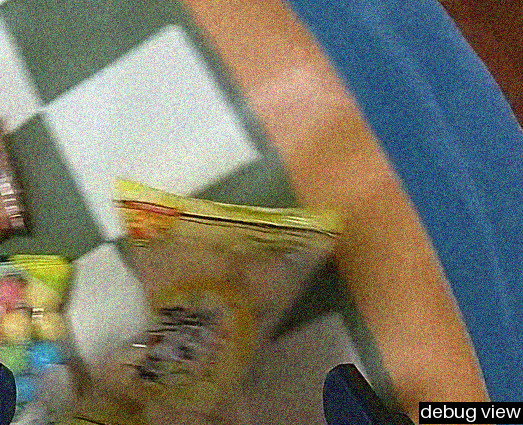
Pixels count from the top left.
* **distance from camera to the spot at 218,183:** 18.5 cm
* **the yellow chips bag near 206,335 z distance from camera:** 16.2 cm
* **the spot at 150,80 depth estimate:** 18.9 cm
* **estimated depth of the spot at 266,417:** 17.6 cm
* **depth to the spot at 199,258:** 17.2 cm
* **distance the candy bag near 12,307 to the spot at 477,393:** 23.6 cm
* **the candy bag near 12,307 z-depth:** 18.2 cm
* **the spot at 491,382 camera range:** 18.4 cm
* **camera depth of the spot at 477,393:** 17.7 cm
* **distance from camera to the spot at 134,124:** 18.8 cm
